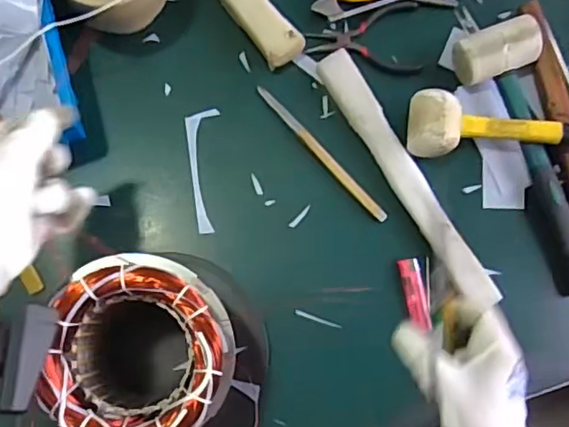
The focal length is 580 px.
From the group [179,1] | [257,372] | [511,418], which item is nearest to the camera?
[511,418]

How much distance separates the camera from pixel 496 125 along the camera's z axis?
1.930 feet

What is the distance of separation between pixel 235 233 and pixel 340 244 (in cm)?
10.9

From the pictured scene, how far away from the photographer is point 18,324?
13.58 inches

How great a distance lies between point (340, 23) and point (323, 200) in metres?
0.186

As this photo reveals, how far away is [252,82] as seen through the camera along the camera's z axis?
61.8cm

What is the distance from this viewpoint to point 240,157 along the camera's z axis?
602 millimetres

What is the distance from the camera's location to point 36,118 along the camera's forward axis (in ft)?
1.333

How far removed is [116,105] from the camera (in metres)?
0.603

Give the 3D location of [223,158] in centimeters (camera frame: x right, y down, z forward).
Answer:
(-6.3, -5.4, 60.1)

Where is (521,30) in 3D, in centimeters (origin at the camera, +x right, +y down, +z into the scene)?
(22.8, -17.3, 59.1)

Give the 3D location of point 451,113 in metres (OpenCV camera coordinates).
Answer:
(0.160, -0.093, 0.576)

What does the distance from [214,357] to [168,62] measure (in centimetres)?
34.3

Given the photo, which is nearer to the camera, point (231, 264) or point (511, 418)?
point (511, 418)

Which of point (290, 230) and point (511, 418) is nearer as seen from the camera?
point (511, 418)

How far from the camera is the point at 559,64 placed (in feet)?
2.046

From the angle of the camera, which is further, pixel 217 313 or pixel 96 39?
pixel 96 39

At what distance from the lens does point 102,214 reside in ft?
1.901

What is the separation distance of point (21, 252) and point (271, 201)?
284mm

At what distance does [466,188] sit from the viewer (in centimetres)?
61.7

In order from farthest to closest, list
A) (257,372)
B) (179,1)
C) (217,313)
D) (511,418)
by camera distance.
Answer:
1. (179,1)
2. (257,372)
3. (217,313)
4. (511,418)

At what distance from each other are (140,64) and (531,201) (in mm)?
427

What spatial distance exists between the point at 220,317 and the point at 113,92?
0.290m
